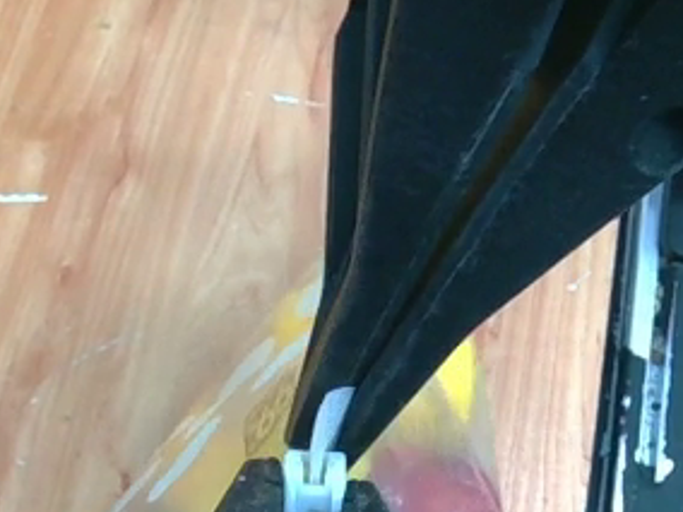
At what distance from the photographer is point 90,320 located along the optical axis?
0.44m

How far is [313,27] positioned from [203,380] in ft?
0.67

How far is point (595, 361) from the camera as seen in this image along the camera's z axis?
1.480 ft

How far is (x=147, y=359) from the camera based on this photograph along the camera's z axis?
436mm

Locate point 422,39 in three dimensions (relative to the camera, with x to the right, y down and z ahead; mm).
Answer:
(9, -23, 106)

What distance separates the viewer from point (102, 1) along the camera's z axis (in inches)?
20.37

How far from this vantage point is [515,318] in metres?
0.46

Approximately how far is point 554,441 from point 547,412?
0.046ft

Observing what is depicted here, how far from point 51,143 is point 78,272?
7.3cm

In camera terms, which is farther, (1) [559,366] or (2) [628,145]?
(1) [559,366]

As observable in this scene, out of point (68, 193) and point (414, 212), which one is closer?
point (414, 212)

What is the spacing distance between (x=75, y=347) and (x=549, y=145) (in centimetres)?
36.0

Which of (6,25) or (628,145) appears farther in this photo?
(6,25)

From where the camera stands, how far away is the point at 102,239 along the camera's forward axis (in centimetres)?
46.0

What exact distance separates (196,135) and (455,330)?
14.65 inches

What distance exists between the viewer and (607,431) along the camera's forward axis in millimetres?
438

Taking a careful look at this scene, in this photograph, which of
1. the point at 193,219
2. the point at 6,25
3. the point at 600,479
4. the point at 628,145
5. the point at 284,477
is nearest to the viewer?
the point at 628,145

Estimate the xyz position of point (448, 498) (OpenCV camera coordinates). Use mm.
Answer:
(30, 68, 257)

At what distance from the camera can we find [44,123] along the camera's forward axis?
0.48 meters

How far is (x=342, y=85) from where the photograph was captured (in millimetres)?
167

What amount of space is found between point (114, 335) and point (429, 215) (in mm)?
341

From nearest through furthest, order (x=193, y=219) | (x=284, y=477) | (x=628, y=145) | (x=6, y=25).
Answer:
(x=628, y=145) → (x=284, y=477) → (x=193, y=219) → (x=6, y=25)

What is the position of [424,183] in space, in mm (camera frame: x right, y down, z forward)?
(10, -9, 120)
